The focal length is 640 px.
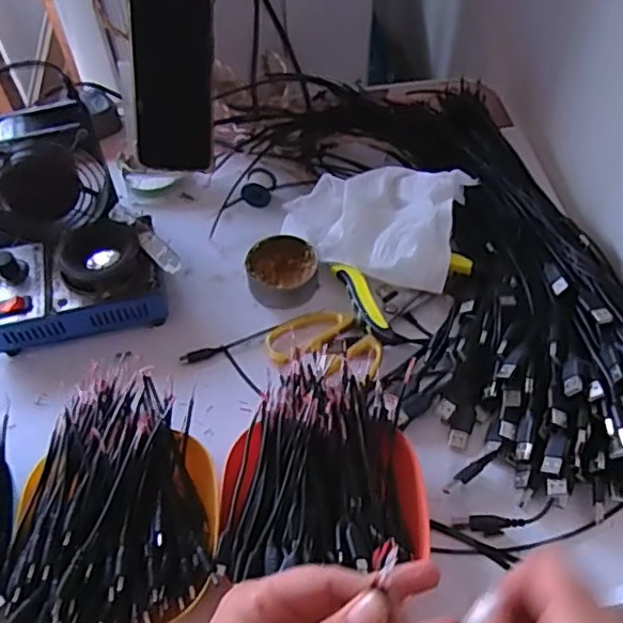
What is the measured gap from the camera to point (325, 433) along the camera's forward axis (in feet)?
1.412

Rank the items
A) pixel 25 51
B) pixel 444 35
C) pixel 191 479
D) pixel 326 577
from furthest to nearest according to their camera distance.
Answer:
pixel 25 51 → pixel 444 35 → pixel 191 479 → pixel 326 577

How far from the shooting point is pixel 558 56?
648 millimetres

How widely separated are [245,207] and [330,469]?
31.0 cm

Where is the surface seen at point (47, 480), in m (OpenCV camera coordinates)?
(-0.180, 0.115, 0.424)

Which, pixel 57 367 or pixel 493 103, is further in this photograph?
pixel 493 103

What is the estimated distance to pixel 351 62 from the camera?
0.797m

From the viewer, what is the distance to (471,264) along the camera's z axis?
55.3 centimetres

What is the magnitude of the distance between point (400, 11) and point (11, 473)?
103.9cm

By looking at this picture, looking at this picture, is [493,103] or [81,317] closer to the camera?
[81,317]

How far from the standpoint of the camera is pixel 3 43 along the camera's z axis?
130.8 cm

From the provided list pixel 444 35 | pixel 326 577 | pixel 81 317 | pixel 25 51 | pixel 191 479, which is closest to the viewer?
pixel 326 577

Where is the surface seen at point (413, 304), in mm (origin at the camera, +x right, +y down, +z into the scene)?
(87, -6, 555)

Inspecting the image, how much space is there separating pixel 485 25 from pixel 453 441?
55.9cm

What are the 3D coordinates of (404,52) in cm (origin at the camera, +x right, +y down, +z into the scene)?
(16.6, -46.0, 118.4)

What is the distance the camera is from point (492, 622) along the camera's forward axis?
0.924 ft

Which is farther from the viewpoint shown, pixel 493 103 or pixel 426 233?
pixel 493 103

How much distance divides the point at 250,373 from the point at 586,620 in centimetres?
32.4

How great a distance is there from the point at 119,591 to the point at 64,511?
0.064m

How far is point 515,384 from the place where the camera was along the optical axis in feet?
1.566

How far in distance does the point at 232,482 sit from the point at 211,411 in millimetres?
81

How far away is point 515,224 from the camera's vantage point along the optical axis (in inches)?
22.67

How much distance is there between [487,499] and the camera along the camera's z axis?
0.448m
